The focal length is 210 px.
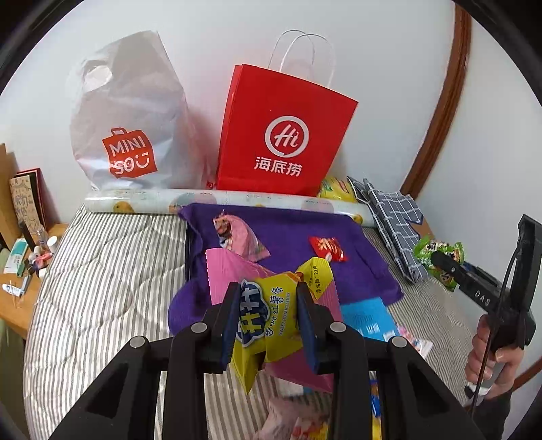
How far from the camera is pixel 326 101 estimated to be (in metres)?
0.31

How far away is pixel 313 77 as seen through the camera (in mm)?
379

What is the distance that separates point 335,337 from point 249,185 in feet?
1.24

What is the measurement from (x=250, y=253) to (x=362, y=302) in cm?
16.5

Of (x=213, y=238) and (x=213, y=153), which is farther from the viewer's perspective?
(x=213, y=153)

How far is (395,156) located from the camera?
58.3 centimetres

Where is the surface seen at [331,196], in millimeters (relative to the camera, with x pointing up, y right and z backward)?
(96, 156, -483)

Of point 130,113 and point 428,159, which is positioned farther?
point 428,159

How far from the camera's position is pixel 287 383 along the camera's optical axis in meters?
0.19

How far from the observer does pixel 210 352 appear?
0.07 metres

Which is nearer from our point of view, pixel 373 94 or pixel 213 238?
pixel 213 238

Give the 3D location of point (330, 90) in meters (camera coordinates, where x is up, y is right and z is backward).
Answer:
(0.259, 0.112, -0.292)

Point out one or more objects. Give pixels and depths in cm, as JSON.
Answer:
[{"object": "yellow sweet-potato-stick snack packet", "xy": [271, 322], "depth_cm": 10.6}, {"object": "striped bed", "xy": [102, 271], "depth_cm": 22.4}, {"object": "purple cloth", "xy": [288, 234], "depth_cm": 37.9}, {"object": "red paper bag", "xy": [285, 135], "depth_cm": 35.3}]

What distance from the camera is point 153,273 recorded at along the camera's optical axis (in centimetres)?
25.3

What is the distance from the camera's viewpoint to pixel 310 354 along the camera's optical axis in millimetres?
71

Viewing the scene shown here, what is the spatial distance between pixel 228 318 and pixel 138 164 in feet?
1.05

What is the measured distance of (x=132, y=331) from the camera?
0.19 meters

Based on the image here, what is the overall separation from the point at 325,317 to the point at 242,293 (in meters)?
0.05
